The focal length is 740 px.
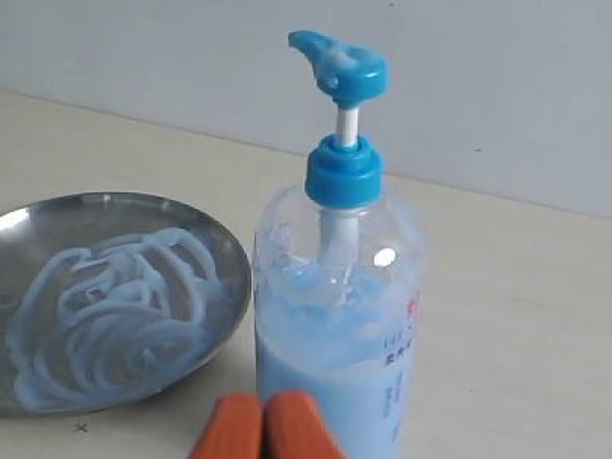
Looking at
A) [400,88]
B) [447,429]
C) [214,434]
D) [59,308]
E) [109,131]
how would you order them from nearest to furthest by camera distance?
1. [214,434]
2. [447,429]
3. [59,308]
4. [400,88]
5. [109,131]

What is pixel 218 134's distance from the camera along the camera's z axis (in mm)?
780

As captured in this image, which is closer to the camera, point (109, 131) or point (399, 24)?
point (399, 24)

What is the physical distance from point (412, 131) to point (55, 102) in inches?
16.36

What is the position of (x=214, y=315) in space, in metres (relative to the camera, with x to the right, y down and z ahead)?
(-0.069, 0.066, 0.561)

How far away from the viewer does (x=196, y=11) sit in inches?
27.83

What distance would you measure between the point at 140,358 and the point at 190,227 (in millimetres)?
150

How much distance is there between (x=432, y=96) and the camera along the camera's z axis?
668 millimetres

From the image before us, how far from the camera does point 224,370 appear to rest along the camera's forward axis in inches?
20.64

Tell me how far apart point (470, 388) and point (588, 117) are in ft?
0.842

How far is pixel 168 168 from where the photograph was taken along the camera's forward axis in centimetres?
73.5

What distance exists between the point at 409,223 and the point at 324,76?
0.093 metres

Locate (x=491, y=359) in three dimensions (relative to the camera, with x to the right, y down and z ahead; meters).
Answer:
(0.130, 0.092, 0.536)

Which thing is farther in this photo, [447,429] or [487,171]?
[487,171]

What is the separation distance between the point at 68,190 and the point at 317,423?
64.6 centimetres

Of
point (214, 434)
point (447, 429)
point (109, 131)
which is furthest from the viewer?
point (109, 131)

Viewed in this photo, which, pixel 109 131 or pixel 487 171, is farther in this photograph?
pixel 109 131

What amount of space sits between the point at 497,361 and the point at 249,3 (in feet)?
1.249

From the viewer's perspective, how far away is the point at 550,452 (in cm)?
47.4

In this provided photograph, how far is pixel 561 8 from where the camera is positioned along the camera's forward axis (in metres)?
0.588

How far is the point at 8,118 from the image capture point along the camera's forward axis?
2.664ft

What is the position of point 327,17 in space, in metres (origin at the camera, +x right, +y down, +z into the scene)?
(0.019, -0.185, 0.662)

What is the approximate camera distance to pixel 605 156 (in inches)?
25.28
